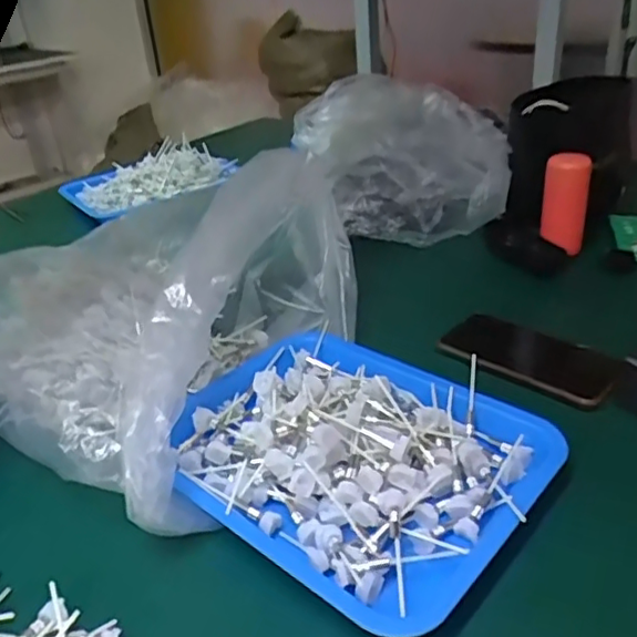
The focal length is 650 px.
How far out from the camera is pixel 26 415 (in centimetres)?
58.5

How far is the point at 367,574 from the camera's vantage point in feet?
1.34

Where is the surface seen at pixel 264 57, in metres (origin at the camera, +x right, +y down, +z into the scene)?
(-0.210, -1.010, 2.499)

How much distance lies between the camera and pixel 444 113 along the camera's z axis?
2.964 feet

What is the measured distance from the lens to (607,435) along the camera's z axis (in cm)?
52.8

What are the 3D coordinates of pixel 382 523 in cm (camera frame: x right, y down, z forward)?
(4.4, 14.0, 44.1)

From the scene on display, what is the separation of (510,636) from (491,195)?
0.59 meters

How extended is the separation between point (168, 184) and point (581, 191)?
0.65 metres

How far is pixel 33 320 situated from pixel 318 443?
1.101 feet

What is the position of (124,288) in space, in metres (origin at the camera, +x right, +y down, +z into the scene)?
(-0.192, -0.030, 0.642)

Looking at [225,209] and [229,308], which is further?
[229,308]

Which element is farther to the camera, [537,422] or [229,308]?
[229,308]

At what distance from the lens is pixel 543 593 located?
1.366 feet

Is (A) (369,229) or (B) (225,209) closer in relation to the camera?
(B) (225,209)

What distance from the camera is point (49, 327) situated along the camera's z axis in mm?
606

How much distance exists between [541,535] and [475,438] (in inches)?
3.58

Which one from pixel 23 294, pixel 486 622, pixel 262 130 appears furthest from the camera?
pixel 262 130

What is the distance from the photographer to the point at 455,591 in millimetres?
388

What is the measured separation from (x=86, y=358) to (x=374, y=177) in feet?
1.54

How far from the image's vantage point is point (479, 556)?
409 mm

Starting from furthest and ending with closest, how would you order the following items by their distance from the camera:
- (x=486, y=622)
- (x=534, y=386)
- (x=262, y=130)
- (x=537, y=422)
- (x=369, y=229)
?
(x=262, y=130), (x=369, y=229), (x=534, y=386), (x=537, y=422), (x=486, y=622)

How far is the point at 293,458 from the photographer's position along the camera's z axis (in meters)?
0.46

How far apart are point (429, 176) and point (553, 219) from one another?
0.17m
